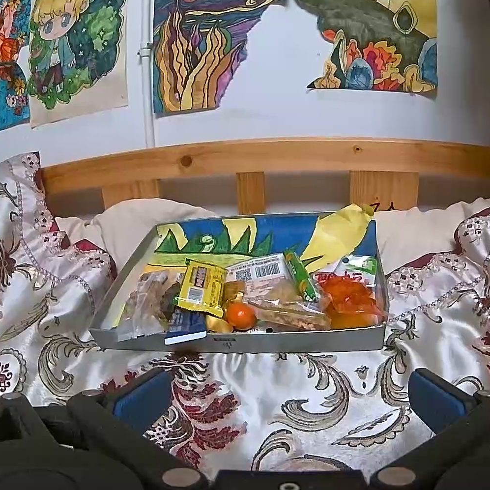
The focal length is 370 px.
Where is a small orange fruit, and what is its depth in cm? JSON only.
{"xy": [240, 315], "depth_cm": 40.0}
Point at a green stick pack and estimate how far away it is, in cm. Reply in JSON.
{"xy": [301, 274], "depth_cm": 42.8}
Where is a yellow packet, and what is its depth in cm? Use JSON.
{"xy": [202, 291], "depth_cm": 42.6}
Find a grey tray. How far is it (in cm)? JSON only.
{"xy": [246, 343], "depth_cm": 38.8}
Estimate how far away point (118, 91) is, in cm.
59.1
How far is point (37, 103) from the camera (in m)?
0.591
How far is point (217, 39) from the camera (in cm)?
55.0
